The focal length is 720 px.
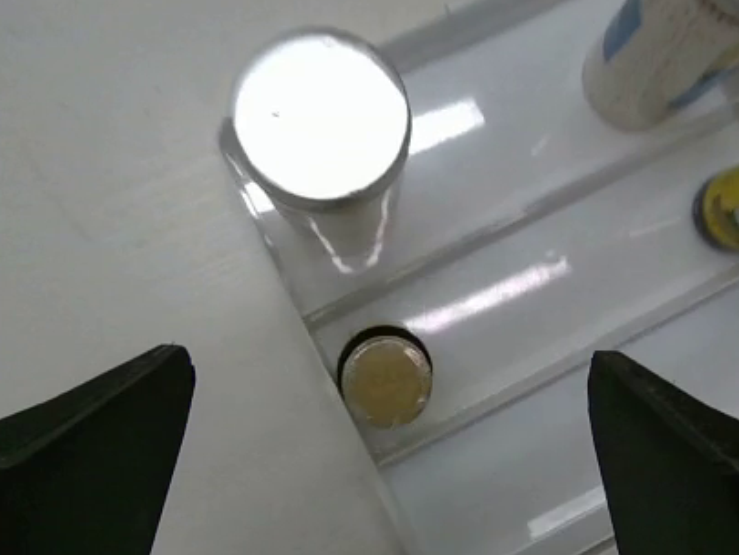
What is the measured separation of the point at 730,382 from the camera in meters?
0.374

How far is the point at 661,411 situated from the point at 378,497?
0.290 meters

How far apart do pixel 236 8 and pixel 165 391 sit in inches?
11.92

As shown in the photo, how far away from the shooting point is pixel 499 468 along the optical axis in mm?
371

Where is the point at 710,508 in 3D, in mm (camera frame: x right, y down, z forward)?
(42, 28, 85)

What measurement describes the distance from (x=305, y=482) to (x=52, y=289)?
0.541ft

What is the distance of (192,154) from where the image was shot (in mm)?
385

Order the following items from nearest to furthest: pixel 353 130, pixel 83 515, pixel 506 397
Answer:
pixel 83 515 → pixel 353 130 → pixel 506 397

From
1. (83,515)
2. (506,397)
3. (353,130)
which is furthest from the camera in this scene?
(506,397)

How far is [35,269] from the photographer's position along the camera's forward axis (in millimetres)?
379

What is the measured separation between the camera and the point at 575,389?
0.374m

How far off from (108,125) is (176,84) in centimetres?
4.1

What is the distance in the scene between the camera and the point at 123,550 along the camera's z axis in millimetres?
120

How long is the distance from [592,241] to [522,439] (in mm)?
112

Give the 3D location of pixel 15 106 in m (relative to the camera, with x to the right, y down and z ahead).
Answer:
(-0.185, -0.089, 0.384)

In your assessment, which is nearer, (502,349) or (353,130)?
(353,130)

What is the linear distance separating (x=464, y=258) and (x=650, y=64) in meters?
0.131

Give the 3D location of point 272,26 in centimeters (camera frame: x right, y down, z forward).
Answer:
(-5.2, -13.5, 39.0)

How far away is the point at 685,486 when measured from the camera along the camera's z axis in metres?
0.094

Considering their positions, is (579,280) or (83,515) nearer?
(83,515)

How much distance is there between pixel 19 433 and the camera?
99 mm

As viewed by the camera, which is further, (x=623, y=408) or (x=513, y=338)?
(x=513, y=338)

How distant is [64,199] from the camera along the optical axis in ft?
1.252
